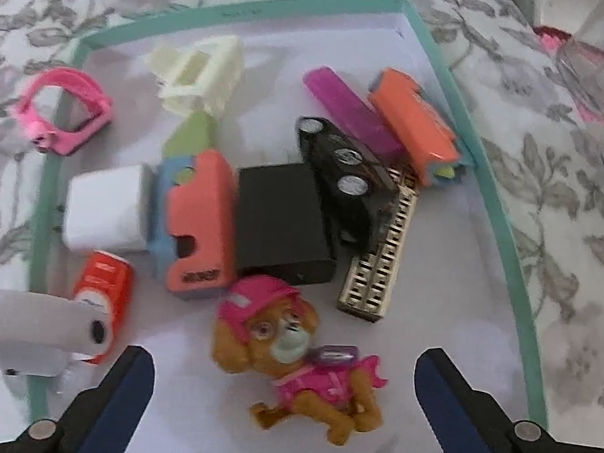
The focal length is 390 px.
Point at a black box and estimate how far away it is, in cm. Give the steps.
Pixel: (284, 229)
Edge pixels: (236, 229), (326, 222)
Apparent size = sqrt((326 - 236)^2 + (229 - 222)^2) = 90 px
Physical size ≈ 3.8 cm
Depth = focal length * physical size / apparent size = 390 * 3.8 / 90 = 16.5 cm
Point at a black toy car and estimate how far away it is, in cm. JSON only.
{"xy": [340, 166], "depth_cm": 15.5}
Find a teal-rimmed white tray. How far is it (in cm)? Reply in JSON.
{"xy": [494, 191], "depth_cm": 16.8}
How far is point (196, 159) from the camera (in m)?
0.183
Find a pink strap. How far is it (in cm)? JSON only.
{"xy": [65, 109], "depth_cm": 20.0}
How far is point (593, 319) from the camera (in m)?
0.171
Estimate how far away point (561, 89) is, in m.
0.228
